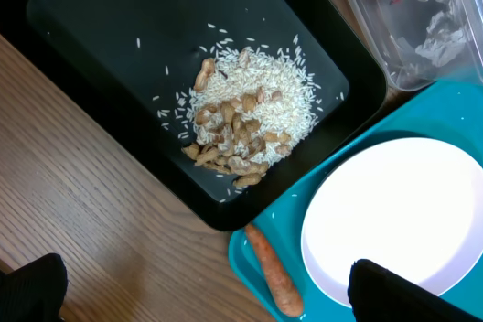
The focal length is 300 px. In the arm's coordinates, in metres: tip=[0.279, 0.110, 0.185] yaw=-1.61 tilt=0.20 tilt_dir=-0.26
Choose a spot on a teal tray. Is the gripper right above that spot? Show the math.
Teal tray: at (452, 114)
Going straight down, the gripper lands at: (199, 150)
Error right in the picture: about 0.236 m
Error up in the picture: about 0.034 m
Picture right, in the arm's axes = (cos(yaw), sin(yaw)) = (cos(-1.61), sin(-1.61)) = (-0.039, -0.999)
Picture up, in the arm's axes = (-sin(yaw), cos(yaw)) = (0.999, -0.039)
Move = error right * picture right + error up * picture up = 0.236 * (-0.039, -0.999) + 0.034 * (0.999, -0.039) = (0.025, -0.237) m
Goal = tip + move = (0.279, 0.110) + (0.025, -0.237) = (0.304, -0.127) m
Length of the move = sqrt(0.025^2 + (-0.237)^2) = 0.238 m
Lined up (within 0.02 m)? 0.238 >= 0.02, so no
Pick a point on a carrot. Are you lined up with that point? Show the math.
Carrot: at (284, 289)
Going straight down, the gripper lands at: (199, 150)
Error right in the picture: about 0.084 m
Error up in the picture: about -0.137 m
Picture right, in the arm's axes = (cos(yaw), sin(yaw)) = (cos(-1.61), sin(-1.61)) = (-0.039, -0.999)
Picture up, in the arm's axes = (-sin(yaw), cos(yaw)) = (0.999, -0.039)
Move = error right * picture right + error up * picture up = 0.084 * (-0.039, -0.999) + (-0.137) * (0.999, -0.039) = (-0.140, -0.079) m
Goal = tip + move = (0.279, 0.110) + (-0.140, -0.079) = (0.139, 0.031) m
Length of the move = sqrt((-0.140)^2 + (-0.079)^2) = 0.161 m
Lined up (within 0.02 m)? 0.161 >= 0.02, so no
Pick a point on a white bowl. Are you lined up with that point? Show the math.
White bowl: at (402, 209)
Going straight down, the gripper lands at: (199, 150)
Error right in the picture: about 0.206 m
Error up in the picture: about -0.060 m
Picture right, in the arm's axes = (cos(yaw), sin(yaw)) = (cos(-1.61), sin(-1.61)) = (-0.039, -0.999)
Picture up, in the arm's axes = (-sin(yaw), cos(yaw)) = (0.999, -0.039)
Move = error right * picture right + error up * picture up = 0.206 * (-0.039, -0.999) + (-0.060) * (0.999, -0.039) = (-0.068, -0.203) m
Goal = tip + move = (0.279, 0.110) + (-0.068, -0.203) = (0.211, -0.093) m
Length of the move = sqrt((-0.068)^2 + (-0.203)^2) = 0.214 m
Lined up (within 0.02 m)? 0.214 >= 0.02, so no
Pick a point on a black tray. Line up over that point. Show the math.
Black tray: at (74, 36)
Going straight down, the gripper lands at: (199, 150)
Error right in the picture: about -0.105 m
Error up in the picture: about 0.097 m
Picture right, in the arm's axes = (cos(yaw), sin(yaw)) = (cos(-1.61), sin(-1.61)) = (-0.039, -0.999)
Picture up, in the arm's axes = (-sin(yaw), cos(yaw)) = (0.999, -0.039)
Move = error right * picture right + error up * picture up = -0.105 * (-0.039, -0.999) + 0.097 * (0.999, -0.039) = (0.101, 0.101) m
Goal = tip + move = (0.279, 0.110) + (0.101, 0.101) = (0.380, 0.211) m
Length of the move = sqrt(0.101^2 + 0.101^2) = 0.143 m
Already lined up (within 0.02 m)? 0.143 >= 0.02, so no
